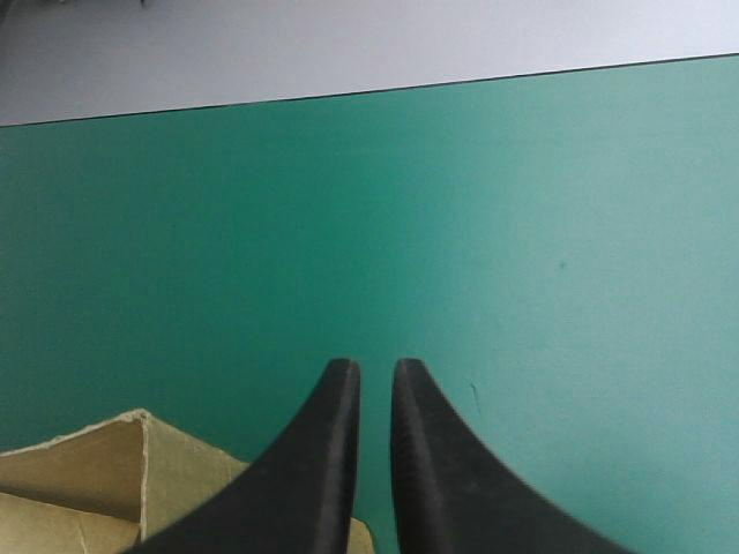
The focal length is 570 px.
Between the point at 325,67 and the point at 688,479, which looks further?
the point at 325,67

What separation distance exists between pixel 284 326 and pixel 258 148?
0.531 ft

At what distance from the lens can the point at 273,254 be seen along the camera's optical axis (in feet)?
1.39

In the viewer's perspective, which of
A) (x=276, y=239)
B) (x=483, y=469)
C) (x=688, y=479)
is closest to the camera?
(x=483, y=469)

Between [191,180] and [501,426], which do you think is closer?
[501,426]

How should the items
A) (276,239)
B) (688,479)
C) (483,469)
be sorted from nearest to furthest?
(483,469) < (688,479) < (276,239)

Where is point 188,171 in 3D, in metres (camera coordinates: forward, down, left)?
(0.494, -0.068, 0.155)

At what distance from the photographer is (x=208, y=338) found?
16.30 inches

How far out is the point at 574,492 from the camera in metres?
0.29

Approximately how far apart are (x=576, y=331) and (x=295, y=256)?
0.20 metres

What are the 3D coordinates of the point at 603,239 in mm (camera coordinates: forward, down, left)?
(336, -6, -137)

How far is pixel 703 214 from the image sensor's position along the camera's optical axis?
0.32 m

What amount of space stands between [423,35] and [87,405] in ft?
1.26

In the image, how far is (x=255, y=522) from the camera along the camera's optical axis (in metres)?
0.06

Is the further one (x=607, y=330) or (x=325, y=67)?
(x=325, y=67)

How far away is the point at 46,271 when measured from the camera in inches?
20.03

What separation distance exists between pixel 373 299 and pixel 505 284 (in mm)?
86

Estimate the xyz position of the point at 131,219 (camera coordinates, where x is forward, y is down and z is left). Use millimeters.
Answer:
(500, -26, 207)

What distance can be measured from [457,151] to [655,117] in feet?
0.40

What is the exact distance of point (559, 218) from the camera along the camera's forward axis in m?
0.35

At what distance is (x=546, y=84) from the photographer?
0.39m

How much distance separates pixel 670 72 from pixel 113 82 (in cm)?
51.3

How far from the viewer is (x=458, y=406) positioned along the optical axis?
327 mm
